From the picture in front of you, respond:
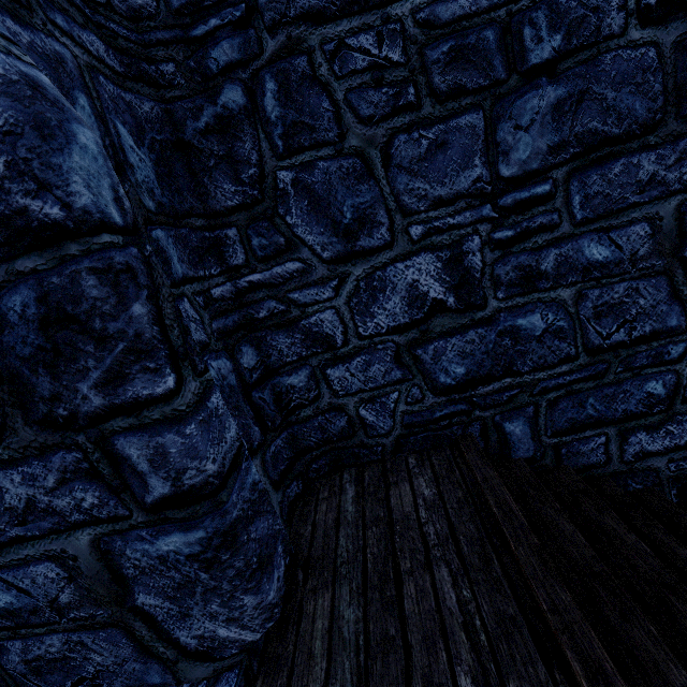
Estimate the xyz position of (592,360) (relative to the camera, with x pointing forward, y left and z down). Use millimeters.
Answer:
(2842, -2056, 138)

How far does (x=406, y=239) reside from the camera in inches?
105

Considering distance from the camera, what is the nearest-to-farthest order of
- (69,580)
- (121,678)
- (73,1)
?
(69,580) < (121,678) < (73,1)

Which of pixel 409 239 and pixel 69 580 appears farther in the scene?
pixel 409 239

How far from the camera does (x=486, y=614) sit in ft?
5.34

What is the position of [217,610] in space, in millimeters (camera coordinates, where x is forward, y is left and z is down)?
(1594, 585, 1238)

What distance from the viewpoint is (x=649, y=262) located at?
2.62 metres

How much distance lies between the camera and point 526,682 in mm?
1363

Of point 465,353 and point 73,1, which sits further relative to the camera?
point 465,353

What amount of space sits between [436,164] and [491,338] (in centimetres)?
141

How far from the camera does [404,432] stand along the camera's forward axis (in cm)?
310

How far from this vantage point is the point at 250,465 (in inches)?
73.2

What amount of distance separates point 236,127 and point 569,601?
3.40 meters

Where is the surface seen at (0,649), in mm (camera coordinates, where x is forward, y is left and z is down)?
(1735, 1733, 1548)

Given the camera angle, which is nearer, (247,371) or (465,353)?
(247,371)

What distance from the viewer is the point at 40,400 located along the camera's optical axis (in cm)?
134

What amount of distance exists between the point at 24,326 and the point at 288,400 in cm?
193

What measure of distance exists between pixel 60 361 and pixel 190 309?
0.95m

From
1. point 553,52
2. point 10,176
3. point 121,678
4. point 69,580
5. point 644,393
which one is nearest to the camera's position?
point 10,176

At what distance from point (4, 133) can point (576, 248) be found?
3244 millimetres

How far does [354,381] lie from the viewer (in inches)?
118

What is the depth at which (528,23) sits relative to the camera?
2.26 metres

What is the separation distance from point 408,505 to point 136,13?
378cm
